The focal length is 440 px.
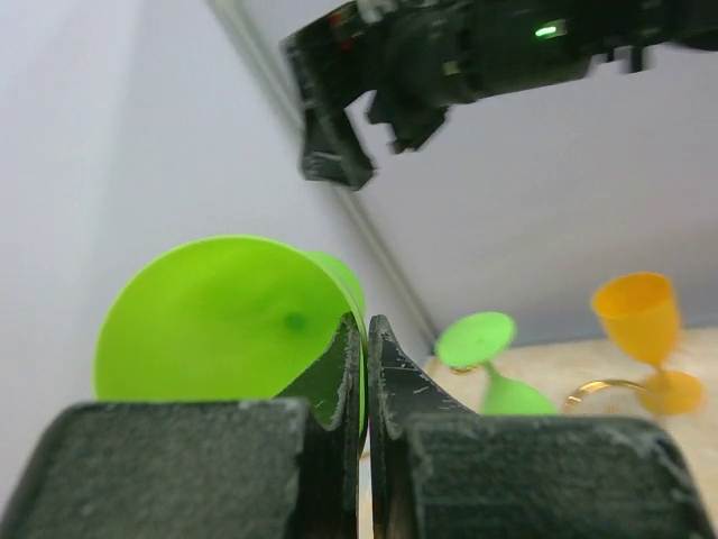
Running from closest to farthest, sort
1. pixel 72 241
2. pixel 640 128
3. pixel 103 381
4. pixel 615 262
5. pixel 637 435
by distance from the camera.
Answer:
pixel 637 435, pixel 103 381, pixel 72 241, pixel 640 128, pixel 615 262

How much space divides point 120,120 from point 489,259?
61.1cm

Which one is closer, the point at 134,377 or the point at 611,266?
the point at 134,377

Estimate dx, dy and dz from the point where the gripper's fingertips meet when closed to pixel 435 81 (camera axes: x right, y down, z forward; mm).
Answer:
(40, -127, 101)

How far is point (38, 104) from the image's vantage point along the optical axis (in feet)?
1.628

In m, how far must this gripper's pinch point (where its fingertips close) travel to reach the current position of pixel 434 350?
0.824

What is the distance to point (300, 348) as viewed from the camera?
17.5 cm

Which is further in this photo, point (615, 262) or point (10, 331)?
point (615, 262)

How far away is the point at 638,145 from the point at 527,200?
0.543 feet

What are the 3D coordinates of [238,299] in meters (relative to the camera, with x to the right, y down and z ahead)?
(-0.045, 0.010, 0.156)

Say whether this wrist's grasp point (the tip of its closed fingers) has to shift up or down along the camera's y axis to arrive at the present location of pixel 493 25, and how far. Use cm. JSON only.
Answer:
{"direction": "up", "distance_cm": 14.3}

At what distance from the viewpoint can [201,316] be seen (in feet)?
0.491

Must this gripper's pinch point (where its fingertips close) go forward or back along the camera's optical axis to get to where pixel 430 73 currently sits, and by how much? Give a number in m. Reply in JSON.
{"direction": "forward", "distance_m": 0.100}

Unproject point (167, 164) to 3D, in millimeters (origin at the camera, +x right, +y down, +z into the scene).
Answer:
(-272, -146, 602)

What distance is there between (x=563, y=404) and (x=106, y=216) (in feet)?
2.194

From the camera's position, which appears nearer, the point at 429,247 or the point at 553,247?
the point at 553,247

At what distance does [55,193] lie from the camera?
1.613 feet

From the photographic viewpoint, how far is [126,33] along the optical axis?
1.941ft

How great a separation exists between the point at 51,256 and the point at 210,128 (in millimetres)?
297

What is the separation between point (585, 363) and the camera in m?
0.679

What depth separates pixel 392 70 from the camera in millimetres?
260

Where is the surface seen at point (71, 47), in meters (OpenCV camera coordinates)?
(-0.362, -0.274, 0.535)

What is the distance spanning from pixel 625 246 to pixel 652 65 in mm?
255

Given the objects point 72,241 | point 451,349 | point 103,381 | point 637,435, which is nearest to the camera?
point 637,435

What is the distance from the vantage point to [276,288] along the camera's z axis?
0.162 metres

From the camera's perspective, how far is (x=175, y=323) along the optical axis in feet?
0.470

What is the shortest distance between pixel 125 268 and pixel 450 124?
50.5 cm
